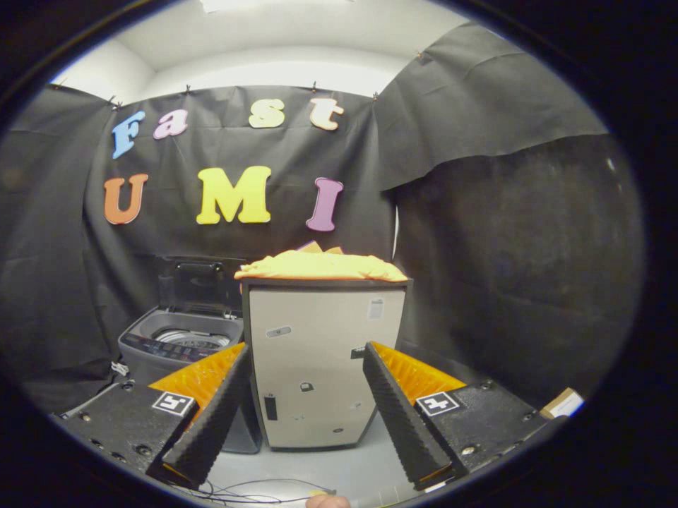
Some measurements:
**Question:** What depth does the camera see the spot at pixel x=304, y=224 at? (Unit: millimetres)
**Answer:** around 1065 mm

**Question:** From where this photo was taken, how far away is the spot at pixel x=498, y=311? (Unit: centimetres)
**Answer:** around 57.4 cm

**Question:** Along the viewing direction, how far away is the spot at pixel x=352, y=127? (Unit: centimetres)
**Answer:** around 107.4 cm

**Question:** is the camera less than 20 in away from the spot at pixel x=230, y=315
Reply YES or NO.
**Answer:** NO

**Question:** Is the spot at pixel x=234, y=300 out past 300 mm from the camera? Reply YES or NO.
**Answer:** YES

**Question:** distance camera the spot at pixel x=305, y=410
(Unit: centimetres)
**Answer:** around 53.4 cm

